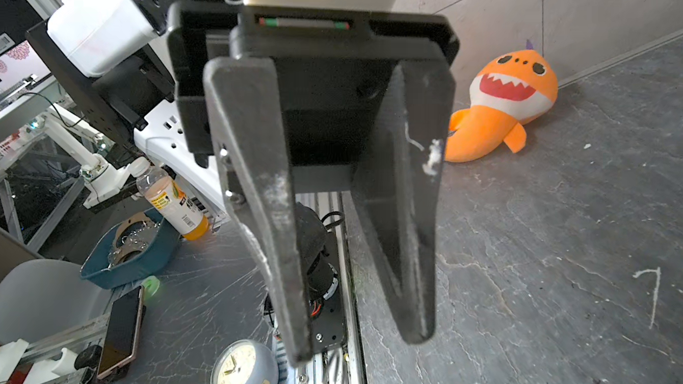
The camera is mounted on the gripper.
Prompt: What depth does the camera see the plush toy seen at 513,90 at? Measure in cm. Format: JSON
Response: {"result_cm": 52.6}

Prompt: Any idea how wide the plush toy seen at 513,90 is? Measure in cm. Format: JSON
Response: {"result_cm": 10.3}

